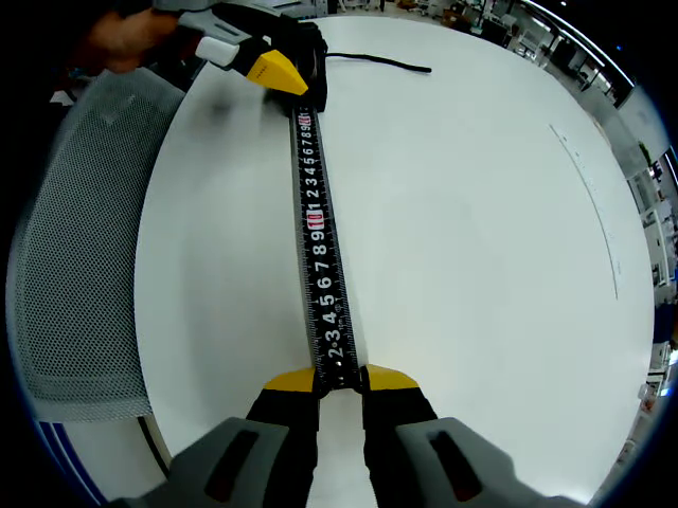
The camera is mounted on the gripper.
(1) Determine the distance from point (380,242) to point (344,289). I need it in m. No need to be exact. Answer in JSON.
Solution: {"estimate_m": 0.04}
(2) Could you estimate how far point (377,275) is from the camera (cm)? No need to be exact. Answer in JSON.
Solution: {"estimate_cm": 14}
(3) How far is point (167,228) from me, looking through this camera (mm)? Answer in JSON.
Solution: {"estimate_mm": 150}
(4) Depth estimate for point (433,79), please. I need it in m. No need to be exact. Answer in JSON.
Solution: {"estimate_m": 0.20}
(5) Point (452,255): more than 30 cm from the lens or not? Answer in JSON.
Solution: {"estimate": false}
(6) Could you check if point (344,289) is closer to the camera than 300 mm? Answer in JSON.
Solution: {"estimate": true}
